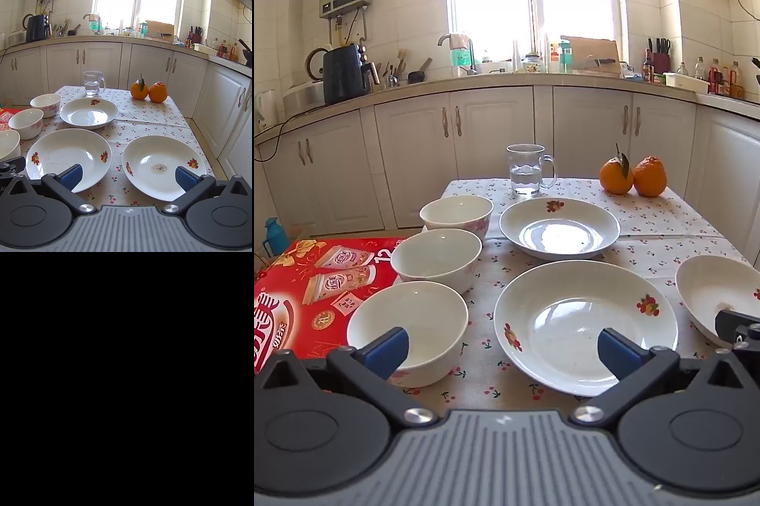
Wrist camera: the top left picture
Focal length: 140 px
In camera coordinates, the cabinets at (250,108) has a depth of 64.4 cm.
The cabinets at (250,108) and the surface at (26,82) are 203.4 cm apart.
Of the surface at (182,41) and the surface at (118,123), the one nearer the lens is the surface at (118,123).
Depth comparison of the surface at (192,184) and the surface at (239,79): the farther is the surface at (239,79).
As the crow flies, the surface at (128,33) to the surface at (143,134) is 144.9 cm.
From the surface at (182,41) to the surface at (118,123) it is 159.9 cm.
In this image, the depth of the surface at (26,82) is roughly 129.2 cm.
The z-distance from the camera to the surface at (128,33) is 138.2 cm.
